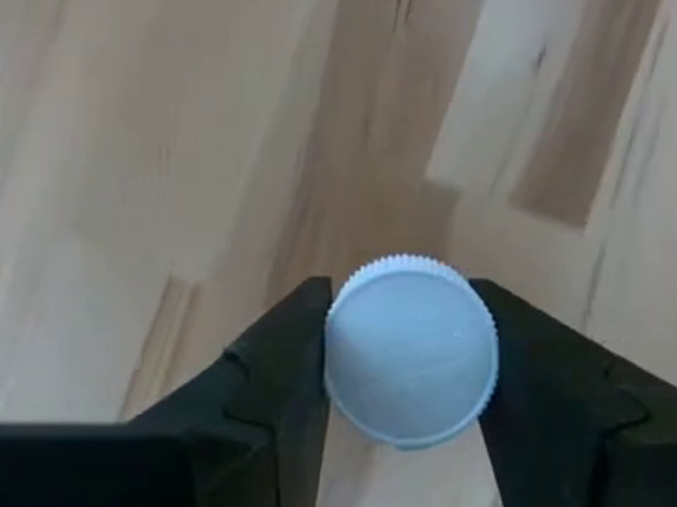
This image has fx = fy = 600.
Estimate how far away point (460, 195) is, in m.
0.162
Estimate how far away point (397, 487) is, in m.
0.160
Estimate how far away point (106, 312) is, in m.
0.165
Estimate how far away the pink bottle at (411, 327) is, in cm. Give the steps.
True span ≈ 2.8 cm
Opposite edges: (411, 255), (411, 450)
Span in the image = 450 - 255 = 195 px
Depth = focal length * true span / span in the image = 600 * 2.8 / 195 = 8.6 cm
